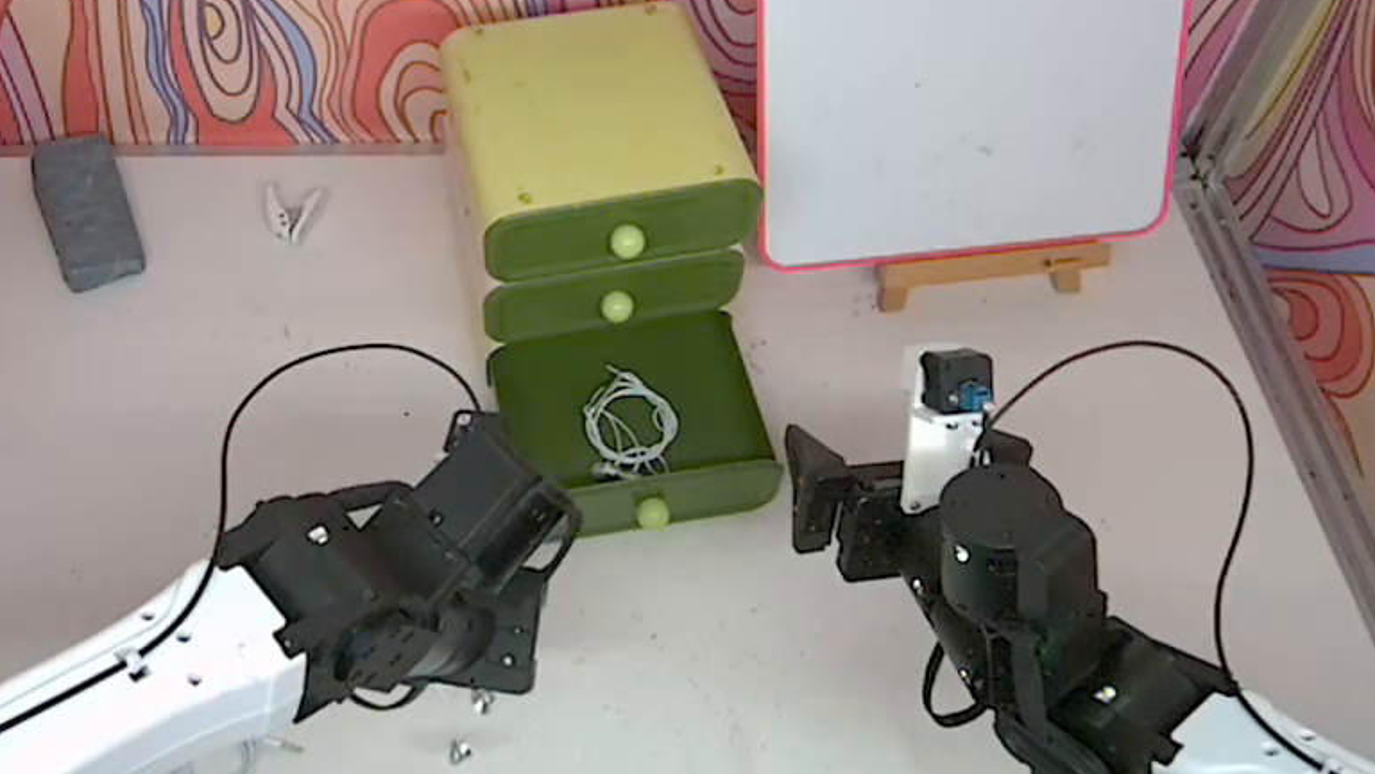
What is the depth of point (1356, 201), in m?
1.059
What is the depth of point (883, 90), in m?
1.022
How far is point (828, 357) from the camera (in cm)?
108.1
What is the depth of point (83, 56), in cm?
118.3
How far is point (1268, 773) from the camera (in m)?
0.550
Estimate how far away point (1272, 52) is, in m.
1.154
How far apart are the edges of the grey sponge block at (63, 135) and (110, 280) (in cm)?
16.2
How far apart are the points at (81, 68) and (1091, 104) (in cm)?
86.5
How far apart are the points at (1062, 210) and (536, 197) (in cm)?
48.1
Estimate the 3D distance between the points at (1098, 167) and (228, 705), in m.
0.853
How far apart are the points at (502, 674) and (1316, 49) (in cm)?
89.2
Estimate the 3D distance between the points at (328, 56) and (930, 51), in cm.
52.1
